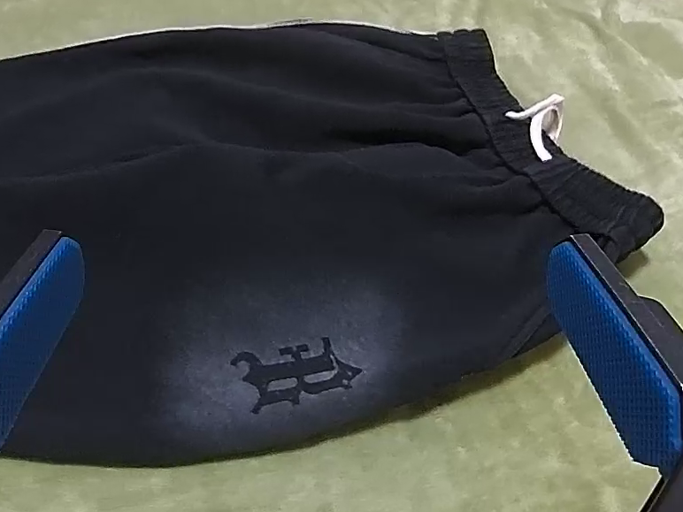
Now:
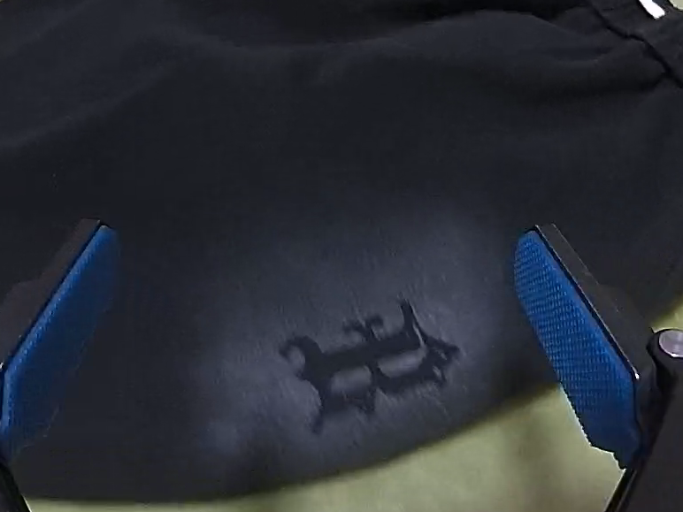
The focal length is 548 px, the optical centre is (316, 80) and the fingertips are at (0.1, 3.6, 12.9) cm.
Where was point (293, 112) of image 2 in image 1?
[260, 197]
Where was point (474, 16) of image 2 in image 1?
[404, 146]
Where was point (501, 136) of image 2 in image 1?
[410, 234]
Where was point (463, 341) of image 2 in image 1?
[366, 366]
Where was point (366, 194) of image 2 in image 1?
[307, 261]
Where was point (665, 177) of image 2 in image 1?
[528, 274]
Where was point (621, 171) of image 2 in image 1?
[495, 267]
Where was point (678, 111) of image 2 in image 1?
[546, 230]
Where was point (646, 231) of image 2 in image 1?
[507, 308]
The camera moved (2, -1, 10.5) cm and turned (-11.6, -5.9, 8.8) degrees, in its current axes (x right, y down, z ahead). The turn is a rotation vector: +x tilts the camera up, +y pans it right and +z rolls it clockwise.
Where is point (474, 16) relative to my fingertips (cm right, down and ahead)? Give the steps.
Same point in image 1: (404, 146)
Lens distortion: too large to triangulate
Estimated depth ≈ 30.9 cm
Right of the camera ≈ 9.2 cm
Down from the camera ≈ -3.8 cm
Offset = (right, down, depth) - fingertips = (9.2, -3.8, 30.9) - (0.1, 3.6, 12.9) = (9.1, -7.4, 18.0) cm
Between the fingers? no
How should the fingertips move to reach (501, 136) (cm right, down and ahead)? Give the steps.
Same point in image 1: (410, 234)
Lens distortion: too large to triangulate
Estimated depth ≈ 25.9 cm
Right of the camera ≈ 9.1 cm
Down from the camera ≈ 2.8 cm
Offset = (right, down, depth) - fingertips = (9.1, 2.8, 25.9) - (0.1, 3.6, 12.9) = (9.0, -0.8, 13.0) cm
Between the fingers? no
